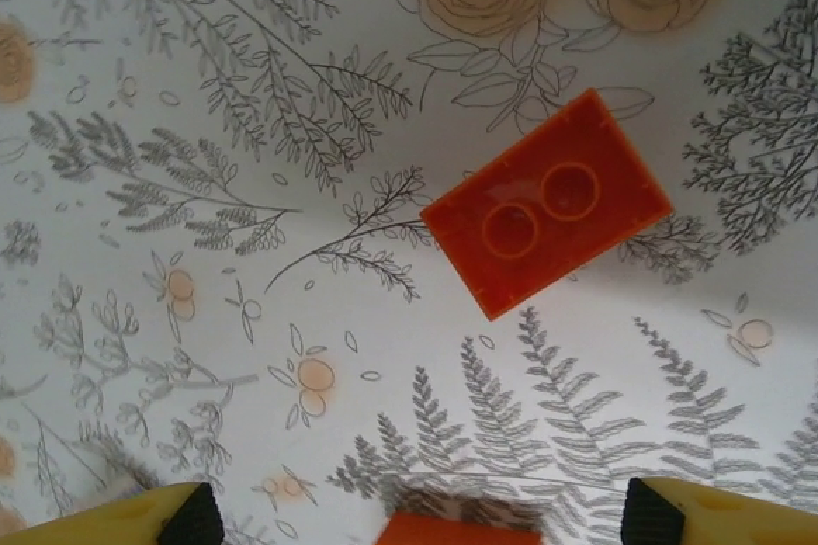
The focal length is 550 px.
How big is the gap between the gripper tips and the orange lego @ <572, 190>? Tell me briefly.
Distance is 7.4 cm.
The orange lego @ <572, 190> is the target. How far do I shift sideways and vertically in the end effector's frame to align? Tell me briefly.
Move 3.4 cm right and 4.1 cm up.
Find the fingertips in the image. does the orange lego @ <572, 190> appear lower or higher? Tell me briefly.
The orange lego @ <572, 190> is higher in the image.
